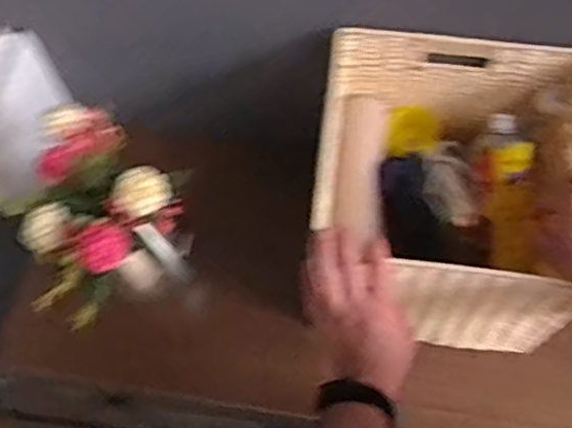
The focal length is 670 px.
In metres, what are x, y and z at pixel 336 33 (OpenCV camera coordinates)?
(0.059, -0.212, 0.786)

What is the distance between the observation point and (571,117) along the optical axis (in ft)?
2.635

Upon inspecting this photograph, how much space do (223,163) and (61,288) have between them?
357 mm

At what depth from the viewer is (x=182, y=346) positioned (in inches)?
39.16

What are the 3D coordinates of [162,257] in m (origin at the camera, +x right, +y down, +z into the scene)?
(-0.156, 0.055, 0.848)

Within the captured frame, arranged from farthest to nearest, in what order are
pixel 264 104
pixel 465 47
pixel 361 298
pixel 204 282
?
pixel 204 282, pixel 264 104, pixel 465 47, pixel 361 298

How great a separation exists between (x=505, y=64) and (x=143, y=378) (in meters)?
0.650

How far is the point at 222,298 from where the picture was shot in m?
1.000

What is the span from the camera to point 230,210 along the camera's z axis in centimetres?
97.4

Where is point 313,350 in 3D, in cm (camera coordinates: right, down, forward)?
(4.2, 20.4, 100.2)

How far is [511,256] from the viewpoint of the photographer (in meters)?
0.847

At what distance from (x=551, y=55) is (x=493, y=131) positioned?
0.110m

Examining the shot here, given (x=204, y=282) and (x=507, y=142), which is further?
(x=204, y=282)

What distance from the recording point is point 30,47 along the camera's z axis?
2.951 feet

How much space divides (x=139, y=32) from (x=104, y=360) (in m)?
0.458

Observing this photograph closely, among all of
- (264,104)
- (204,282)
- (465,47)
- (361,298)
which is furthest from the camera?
(204,282)

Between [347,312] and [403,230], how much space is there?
0.242m

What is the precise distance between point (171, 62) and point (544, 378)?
65.6cm

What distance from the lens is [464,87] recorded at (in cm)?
83.7

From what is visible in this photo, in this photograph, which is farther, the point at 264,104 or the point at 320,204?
the point at 264,104

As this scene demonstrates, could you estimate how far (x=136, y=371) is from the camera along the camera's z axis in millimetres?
968

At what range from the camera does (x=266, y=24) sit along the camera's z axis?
804mm
